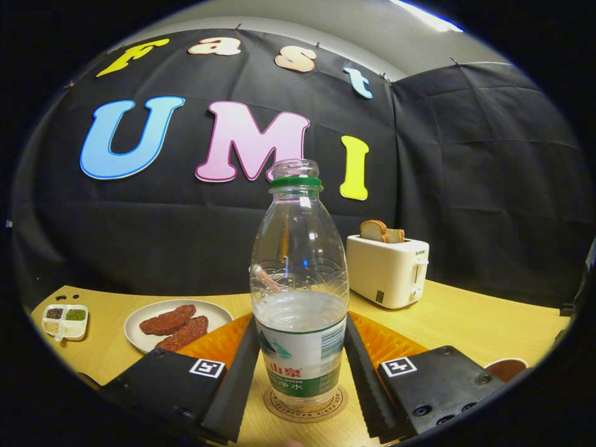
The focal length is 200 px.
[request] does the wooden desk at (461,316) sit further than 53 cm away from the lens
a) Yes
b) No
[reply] b) No
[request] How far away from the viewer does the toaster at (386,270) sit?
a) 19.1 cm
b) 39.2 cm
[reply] b) 39.2 cm
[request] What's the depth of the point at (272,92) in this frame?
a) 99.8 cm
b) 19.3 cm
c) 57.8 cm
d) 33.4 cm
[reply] c) 57.8 cm
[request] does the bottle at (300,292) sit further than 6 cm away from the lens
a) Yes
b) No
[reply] a) Yes
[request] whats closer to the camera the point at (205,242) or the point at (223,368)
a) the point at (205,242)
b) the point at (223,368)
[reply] b) the point at (223,368)
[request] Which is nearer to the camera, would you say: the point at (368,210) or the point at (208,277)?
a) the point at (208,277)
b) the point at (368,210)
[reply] a) the point at (208,277)
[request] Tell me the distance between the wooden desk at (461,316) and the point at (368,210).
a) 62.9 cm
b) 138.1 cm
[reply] a) 62.9 cm
